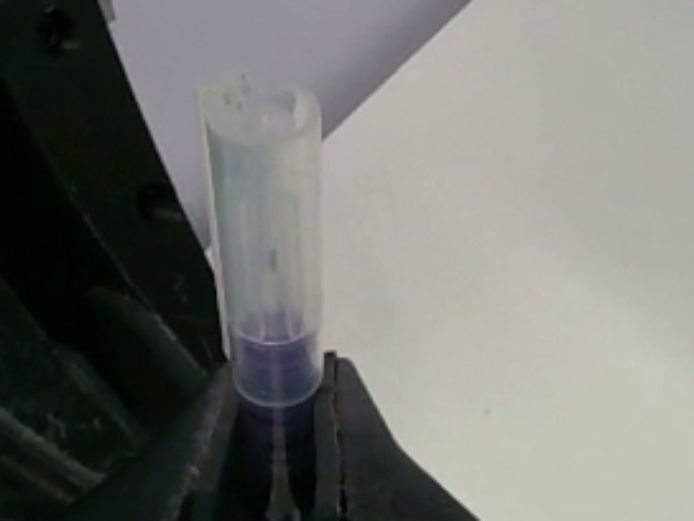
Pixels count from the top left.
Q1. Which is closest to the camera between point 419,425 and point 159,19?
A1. point 419,425

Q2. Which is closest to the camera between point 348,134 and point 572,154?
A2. point 572,154

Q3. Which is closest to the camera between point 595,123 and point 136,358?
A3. point 136,358

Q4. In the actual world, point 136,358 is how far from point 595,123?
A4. 0.441 meters

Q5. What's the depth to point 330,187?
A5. 0.664 meters

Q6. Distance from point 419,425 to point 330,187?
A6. 0.200 meters

